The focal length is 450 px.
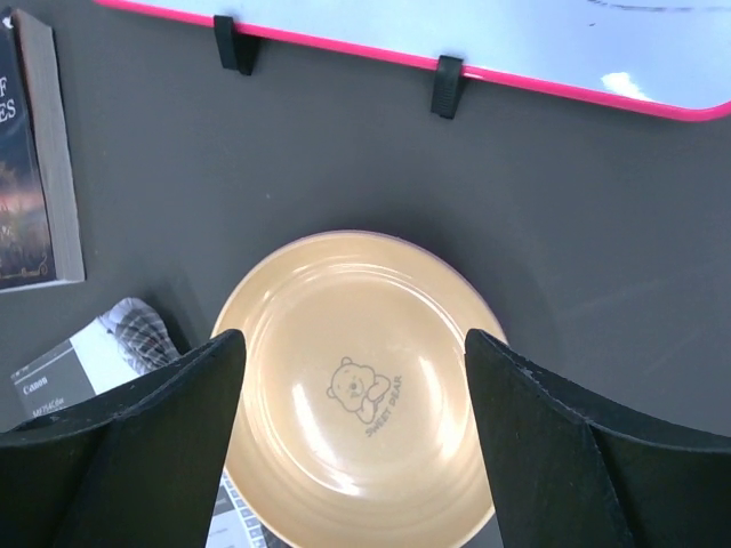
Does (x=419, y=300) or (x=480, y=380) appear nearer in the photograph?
(x=480, y=380)

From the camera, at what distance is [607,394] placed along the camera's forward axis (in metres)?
0.25

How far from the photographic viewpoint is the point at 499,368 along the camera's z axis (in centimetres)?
11.2

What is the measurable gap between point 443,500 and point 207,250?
23.2cm

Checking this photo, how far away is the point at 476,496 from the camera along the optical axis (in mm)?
256

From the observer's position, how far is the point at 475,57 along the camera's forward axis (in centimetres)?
23.3

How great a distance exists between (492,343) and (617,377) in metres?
0.17

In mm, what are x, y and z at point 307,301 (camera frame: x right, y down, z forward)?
(-37, 16, 289)

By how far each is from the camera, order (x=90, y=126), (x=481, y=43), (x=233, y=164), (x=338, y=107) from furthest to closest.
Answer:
1. (x=90, y=126)
2. (x=233, y=164)
3. (x=338, y=107)
4. (x=481, y=43)

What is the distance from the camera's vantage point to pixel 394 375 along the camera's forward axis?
0.28m

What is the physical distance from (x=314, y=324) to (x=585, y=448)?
0.754 feet

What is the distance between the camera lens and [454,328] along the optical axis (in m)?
0.26

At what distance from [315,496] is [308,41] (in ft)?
0.94

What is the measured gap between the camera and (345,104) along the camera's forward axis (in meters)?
0.29

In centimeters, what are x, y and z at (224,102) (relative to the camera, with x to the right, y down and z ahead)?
(-10.0, -12.5, 31.6)

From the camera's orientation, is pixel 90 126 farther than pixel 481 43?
Yes

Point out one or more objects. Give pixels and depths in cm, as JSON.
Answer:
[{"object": "orange-tan plate", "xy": [366, 387], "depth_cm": 28.3}]

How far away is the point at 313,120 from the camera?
0.975 feet
